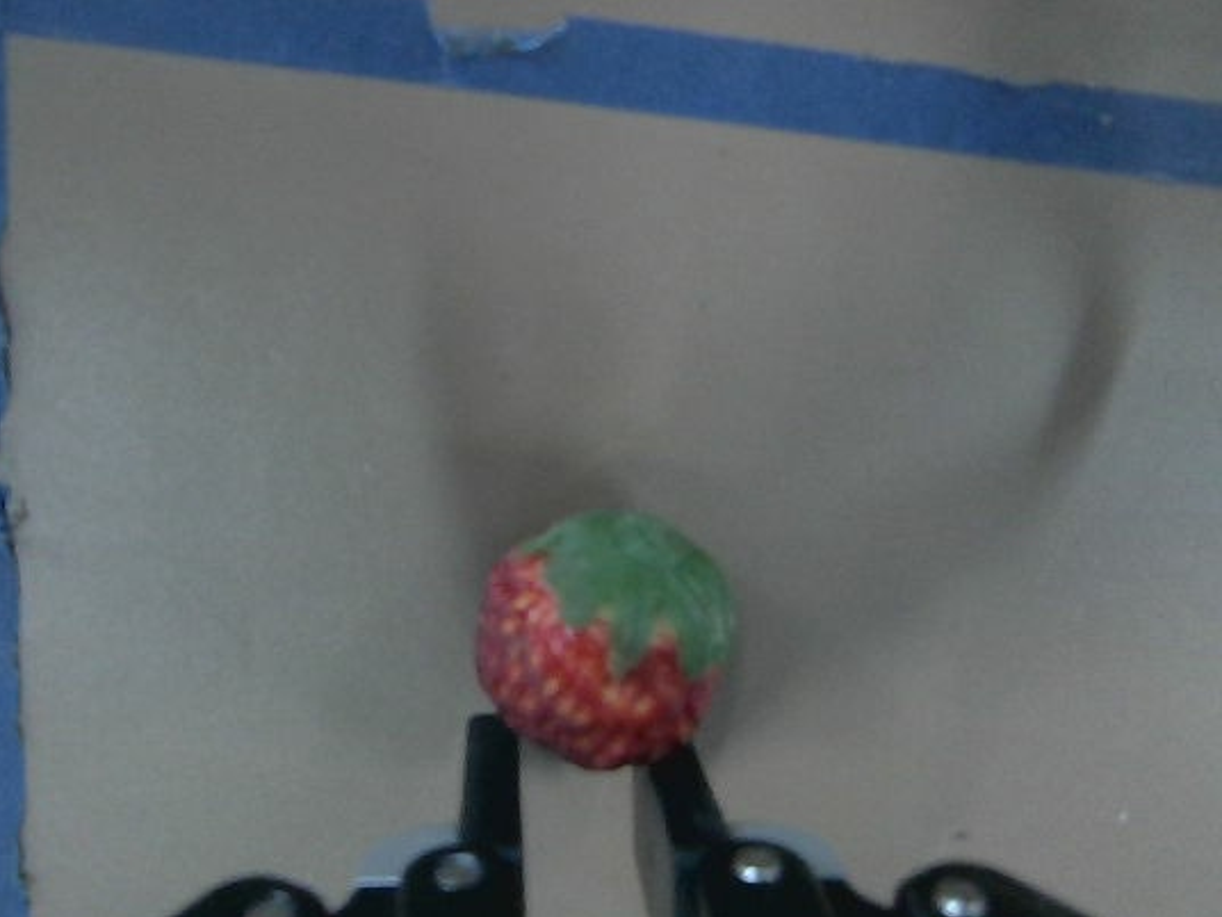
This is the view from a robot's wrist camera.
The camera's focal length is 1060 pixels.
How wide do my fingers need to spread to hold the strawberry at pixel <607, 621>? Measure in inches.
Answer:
1.3 inches
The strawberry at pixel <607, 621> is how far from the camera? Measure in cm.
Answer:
13.0 centimeters
